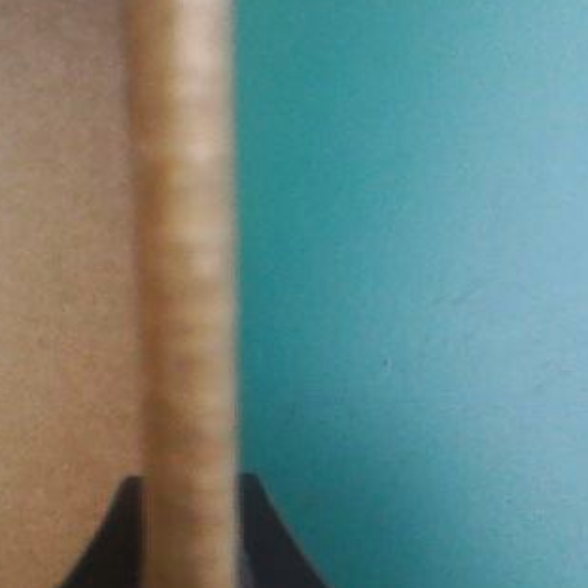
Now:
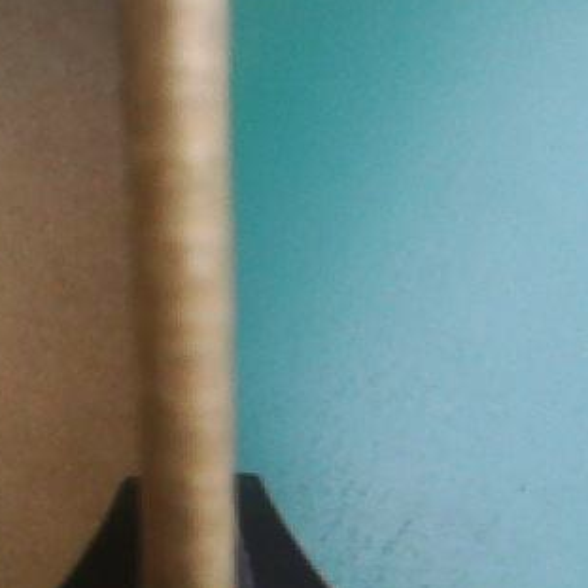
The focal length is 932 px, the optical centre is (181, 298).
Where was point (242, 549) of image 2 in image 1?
on the gripper
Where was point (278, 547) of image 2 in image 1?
on the gripper
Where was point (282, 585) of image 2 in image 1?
on the gripper
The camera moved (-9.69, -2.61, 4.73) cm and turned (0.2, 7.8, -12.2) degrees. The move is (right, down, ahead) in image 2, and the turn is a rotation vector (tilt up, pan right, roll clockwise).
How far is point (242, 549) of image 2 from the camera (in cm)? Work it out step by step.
In image 1: it moves with the camera, so can't triangulate
Depth by eye: about 9.9 cm
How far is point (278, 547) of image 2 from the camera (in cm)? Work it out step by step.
In image 1: it moves with the camera, so can't triangulate
Depth by eye: about 10.0 cm
